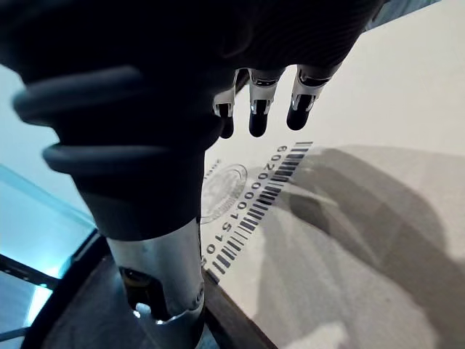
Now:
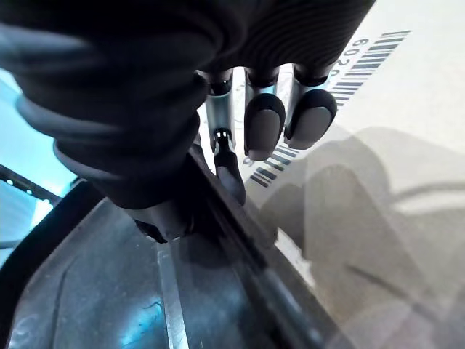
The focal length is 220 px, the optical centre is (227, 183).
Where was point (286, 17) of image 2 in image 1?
on the gripper
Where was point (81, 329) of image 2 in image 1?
out of view
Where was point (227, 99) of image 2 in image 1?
moved
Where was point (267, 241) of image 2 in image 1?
on the gripper
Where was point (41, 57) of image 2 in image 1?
on the gripper
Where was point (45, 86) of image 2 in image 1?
on the gripper
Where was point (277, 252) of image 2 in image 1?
on the gripper
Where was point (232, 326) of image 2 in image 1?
out of view
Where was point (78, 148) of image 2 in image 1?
on the gripper
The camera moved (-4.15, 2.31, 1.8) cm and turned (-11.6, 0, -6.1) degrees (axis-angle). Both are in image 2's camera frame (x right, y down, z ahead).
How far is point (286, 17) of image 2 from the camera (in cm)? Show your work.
Same point in image 1: it moves with the camera, so can't triangulate
Depth: about 5.8 cm
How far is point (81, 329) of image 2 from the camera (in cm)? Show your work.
Same point in image 1: out of view, so can't triangulate
Depth: about 16.1 cm
